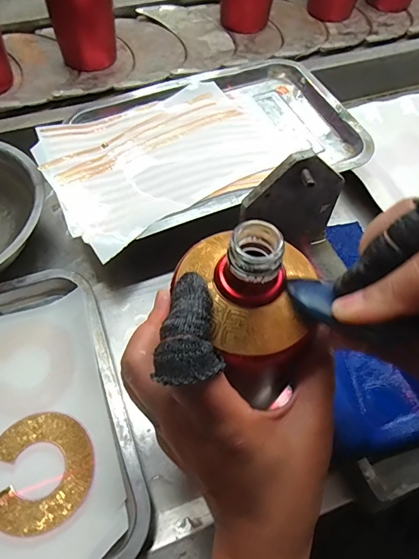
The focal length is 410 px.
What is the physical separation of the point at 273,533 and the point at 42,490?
0.642 feet

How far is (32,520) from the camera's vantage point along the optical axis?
0.293 metres

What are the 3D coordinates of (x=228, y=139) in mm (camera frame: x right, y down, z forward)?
(21, -157, 454)

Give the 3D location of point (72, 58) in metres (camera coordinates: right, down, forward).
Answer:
(-0.185, -0.298, 0.548)

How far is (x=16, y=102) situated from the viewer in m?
0.501

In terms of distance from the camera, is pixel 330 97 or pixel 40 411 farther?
pixel 330 97

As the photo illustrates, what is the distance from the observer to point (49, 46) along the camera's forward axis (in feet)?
1.901

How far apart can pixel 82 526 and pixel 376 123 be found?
0.536 metres

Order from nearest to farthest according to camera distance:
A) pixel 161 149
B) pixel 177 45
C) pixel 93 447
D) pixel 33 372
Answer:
1. pixel 93 447
2. pixel 33 372
3. pixel 161 149
4. pixel 177 45

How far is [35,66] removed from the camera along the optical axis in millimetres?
559

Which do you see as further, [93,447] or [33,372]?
[33,372]

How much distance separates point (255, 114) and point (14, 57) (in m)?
0.355

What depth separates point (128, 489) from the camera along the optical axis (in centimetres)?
29.8

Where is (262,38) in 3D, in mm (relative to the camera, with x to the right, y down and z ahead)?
(80, -362, 610)

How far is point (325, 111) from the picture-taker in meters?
0.469

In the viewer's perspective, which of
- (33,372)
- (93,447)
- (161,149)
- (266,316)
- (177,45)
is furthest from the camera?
(177,45)

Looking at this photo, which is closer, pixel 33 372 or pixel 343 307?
pixel 343 307

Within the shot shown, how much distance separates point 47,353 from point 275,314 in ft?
0.807

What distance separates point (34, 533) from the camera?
11.32 inches

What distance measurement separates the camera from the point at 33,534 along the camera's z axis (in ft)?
0.942

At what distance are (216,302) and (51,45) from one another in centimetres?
56.8

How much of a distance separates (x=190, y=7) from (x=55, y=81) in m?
0.261

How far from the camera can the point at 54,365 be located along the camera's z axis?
1.164 feet
